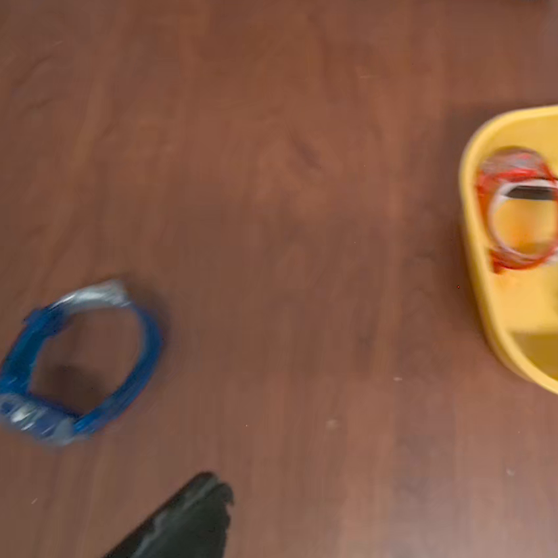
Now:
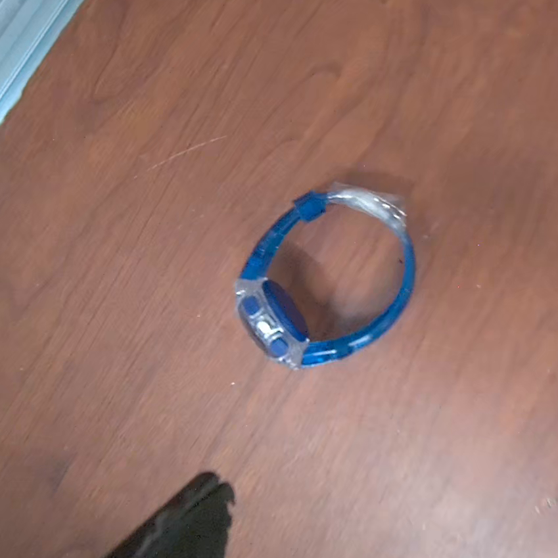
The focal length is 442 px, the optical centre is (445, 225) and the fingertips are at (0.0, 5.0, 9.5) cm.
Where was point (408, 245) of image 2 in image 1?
[141, 311]
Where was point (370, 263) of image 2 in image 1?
[122, 344]
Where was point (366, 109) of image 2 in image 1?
[77, 244]
